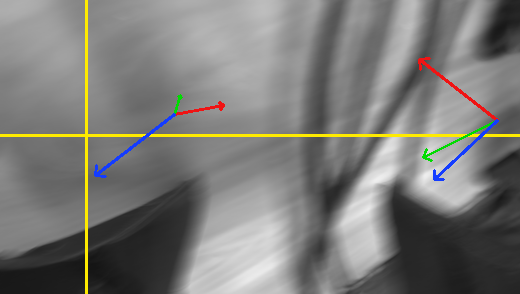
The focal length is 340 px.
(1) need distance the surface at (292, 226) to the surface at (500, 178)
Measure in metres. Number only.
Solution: 0.192
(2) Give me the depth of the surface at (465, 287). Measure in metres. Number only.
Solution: 0.075
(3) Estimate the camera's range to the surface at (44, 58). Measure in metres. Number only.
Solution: 0.117
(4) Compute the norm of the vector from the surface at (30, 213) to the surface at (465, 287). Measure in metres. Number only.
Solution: 0.143
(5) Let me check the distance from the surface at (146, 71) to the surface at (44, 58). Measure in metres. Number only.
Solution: 0.031
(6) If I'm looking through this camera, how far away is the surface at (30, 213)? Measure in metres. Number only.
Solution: 0.131
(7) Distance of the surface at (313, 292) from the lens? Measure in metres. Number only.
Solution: 0.209
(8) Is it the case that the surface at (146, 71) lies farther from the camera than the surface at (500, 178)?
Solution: no
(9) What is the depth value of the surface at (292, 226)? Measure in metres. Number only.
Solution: 0.191
